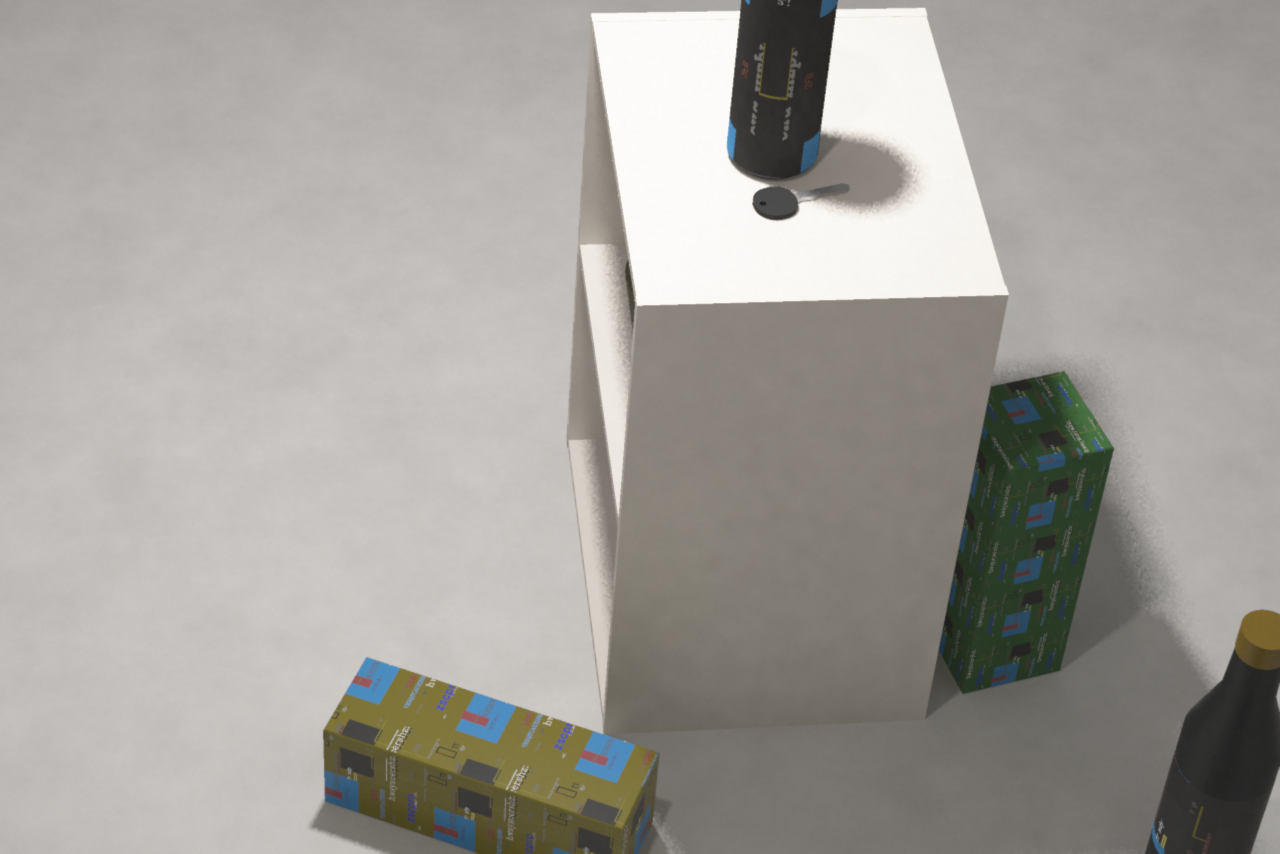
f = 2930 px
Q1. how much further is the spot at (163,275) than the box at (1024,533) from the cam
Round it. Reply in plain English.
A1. Roughly 34 cm farther from the camera.

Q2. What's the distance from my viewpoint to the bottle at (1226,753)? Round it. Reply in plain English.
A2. Approximately 168 cm.

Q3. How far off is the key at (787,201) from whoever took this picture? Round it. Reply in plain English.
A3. It's about 166 cm away.

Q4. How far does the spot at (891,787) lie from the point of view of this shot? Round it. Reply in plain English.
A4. Close to 184 cm.

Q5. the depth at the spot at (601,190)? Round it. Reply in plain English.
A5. Its depth is about 187 cm.

